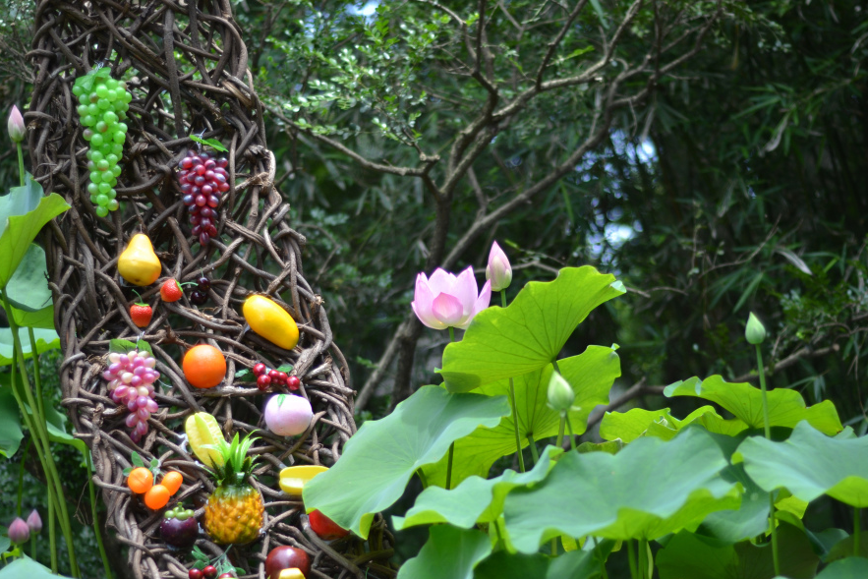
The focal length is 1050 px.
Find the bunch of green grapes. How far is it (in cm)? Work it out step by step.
Pixel: (102, 132)
Endpoints: (100, 68), (105, 215)
Span in pixels = √((105 - 100)² + (215 - 68)²) = 147 px
True span ≈ 29.4 cm
Distance = focal length × true span / span in pixels = 1050 × 29.4 / 147 = 210.0 cm
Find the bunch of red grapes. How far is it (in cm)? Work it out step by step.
Pixel: (202, 192)
Endpoints: (202, 152), (203, 245)
Span in pixels = √((203 - 202)² + (245 - 152)²) = 93 px
True span ≈ 18.8 cm
Distance = focal length × true span / span in pixels = 1050 × 18.8 / 93 = 212.3 cm
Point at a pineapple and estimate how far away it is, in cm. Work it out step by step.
Pixel: (233, 495)
Endpoints: (234, 434), (234, 543)
Span in pixels = 543 - 434 = 109 px
True span ≈ 20.1 cm
Distance = focal length × true span / span in pixels = 1050 × 20.1 / 109 = 193.6 cm
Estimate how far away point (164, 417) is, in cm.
203.7
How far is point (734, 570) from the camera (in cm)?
201.8
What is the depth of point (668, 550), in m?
2.004
